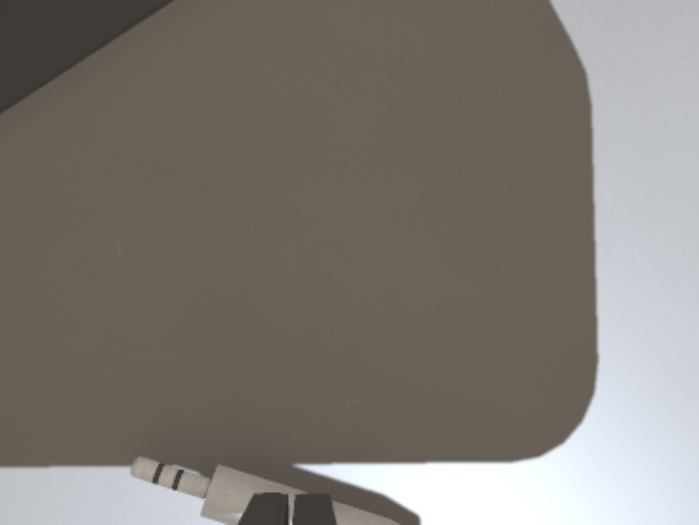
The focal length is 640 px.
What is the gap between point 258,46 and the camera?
0.111 m

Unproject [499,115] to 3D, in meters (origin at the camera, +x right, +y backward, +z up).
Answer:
(0.027, -0.113, 0.026)

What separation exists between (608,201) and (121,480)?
102mm

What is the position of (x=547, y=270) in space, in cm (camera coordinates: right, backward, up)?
(3.6, -11.5, -0.1)

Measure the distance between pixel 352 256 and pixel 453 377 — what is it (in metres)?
0.029

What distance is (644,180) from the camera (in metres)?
0.114

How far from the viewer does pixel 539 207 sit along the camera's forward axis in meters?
0.114

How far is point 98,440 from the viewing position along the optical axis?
0.117 m

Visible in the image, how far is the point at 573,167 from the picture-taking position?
114 mm

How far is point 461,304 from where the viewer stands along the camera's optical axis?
11.6 cm

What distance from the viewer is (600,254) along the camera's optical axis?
11.5cm

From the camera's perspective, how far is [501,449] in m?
0.118

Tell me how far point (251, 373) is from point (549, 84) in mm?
74

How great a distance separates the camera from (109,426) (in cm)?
11.7

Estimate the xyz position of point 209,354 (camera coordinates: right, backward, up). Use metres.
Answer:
(-0.025, -0.116, -0.017)
